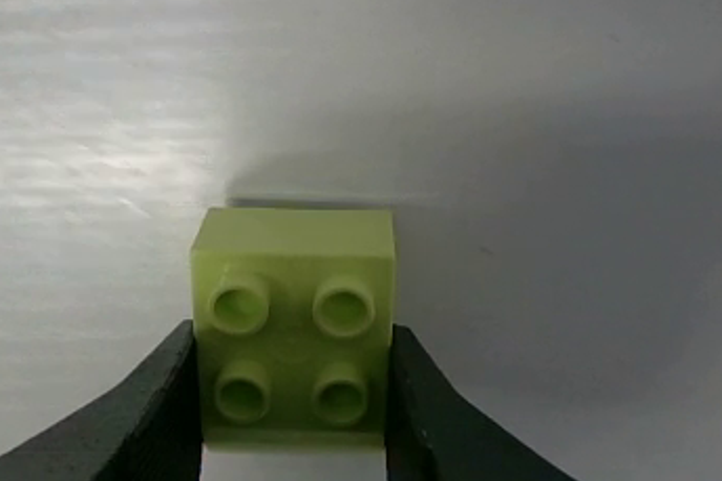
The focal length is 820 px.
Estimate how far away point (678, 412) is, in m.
0.15
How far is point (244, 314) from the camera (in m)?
0.13
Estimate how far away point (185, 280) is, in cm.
15.2
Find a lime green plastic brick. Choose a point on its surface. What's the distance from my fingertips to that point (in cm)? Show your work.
Where the fingertips would meet: at (298, 338), depth ~ 14.9 cm
Lime green plastic brick: at (294, 286), depth ~ 13.0 cm
Forward = object depth - fingertip depth = 13.0 - 14.9 = -1.9 cm
Right of the fingertips ~ 0.0 cm
Down from the fingertips ~ -1.0 cm
Total distance = sqrt(forward**2 + right**2 + down**2) = sqrt((-1.9)**2 + 0.0**2 + (-1.0)**2) = 2.1 cm
